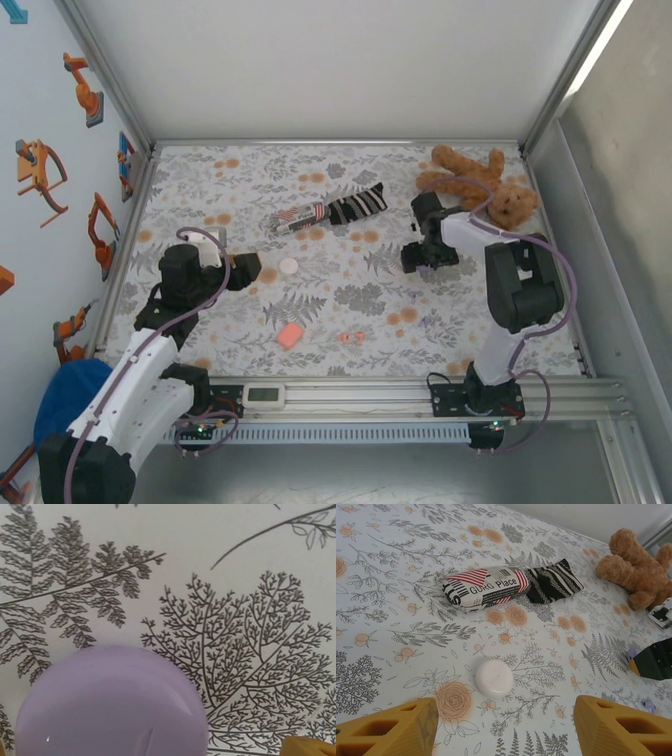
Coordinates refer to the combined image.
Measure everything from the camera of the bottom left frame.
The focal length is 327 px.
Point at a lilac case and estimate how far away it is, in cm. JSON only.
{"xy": [111, 731], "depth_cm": 7.6}
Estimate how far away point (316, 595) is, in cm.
9.1
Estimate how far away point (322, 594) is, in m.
0.091
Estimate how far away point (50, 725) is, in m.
0.076
